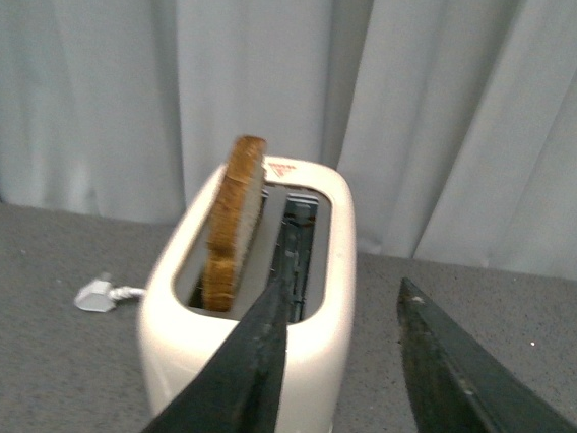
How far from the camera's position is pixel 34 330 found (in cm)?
40.1

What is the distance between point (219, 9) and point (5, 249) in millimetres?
380

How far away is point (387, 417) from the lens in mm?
347

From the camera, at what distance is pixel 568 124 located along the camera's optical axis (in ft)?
1.330

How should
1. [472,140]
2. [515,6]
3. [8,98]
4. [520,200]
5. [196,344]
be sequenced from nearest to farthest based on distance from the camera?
[196,344], [515,6], [472,140], [520,200], [8,98]

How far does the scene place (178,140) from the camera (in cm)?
49.6

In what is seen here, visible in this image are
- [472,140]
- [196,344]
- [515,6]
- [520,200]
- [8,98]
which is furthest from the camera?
[8,98]

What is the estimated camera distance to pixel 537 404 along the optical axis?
0.061 metres

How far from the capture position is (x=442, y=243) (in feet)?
1.644

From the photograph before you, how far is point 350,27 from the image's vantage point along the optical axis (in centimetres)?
40.3

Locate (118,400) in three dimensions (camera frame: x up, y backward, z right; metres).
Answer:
(-0.156, -0.345, -0.144)

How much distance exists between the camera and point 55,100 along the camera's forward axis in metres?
0.488

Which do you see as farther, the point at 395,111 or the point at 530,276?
the point at 530,276

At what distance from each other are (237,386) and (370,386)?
344 millimetres

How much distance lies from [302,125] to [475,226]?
9.41 inches

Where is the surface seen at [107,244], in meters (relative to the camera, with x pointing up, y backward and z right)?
(-0.035, -0.516, -0.228)

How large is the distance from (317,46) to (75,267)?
0.366 meters

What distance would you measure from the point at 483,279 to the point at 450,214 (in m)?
0.106

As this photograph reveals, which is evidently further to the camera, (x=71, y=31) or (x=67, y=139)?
(x=67, y=139)

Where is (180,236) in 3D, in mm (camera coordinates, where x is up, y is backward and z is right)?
(-13, -275, -72)

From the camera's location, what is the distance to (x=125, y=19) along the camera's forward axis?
41.5cm

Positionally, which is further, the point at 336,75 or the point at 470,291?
the point at 470,291

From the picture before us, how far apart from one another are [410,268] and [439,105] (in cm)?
20.6
